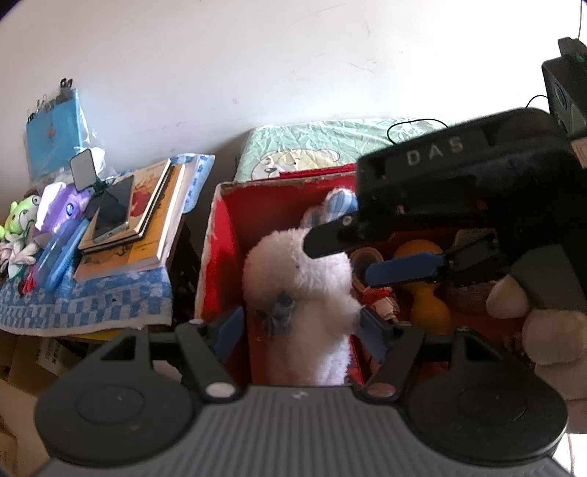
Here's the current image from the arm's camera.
What's nearer the camera in this picture, the white plush rabbit at [299, 286] or point [248, 14]? Use a full sentence.
Answer: Of the white plush rabbit at [299, 286] and point [248, 14], nearest the camera position is the white plush rabbit at [299, 286].
I want the one farther from the camera, the red box at [220, 257] or point [321, 434]. Use a full sentence.
Answer: Comparing how far the red box at [220, 257] and point [321, 434] are from the camera, the farther is the red box at [220, 257].
Checking: how far is the green bear-print sheet at [323, 147] from my camera right now, in millimetres? Use a full sentence.
Answer: Relative to the camera, the green bear-print sheet at [323, 147] sits at a depth of 489 millimetres.
Between the green bear-print sheet at [323, 147] and the orange gourd-shaped toy at [422, 290], how far is it, in millimetres? Use a full sentence.
Answer: The real-world distance between the orange gourd-shaped toy at [422, 290] and the green bear-print sheet at [323, 147] is approximately 347 millimetres.
Tell me the distance from the viewpoint to the orange gourd-shaped toy at [422, 290]. (in millimetres) Use a full sentence.
Answer: Along the camera's viewing axis, the orange gourd-shaped toy at [422, 290] is 233 millimetres out.
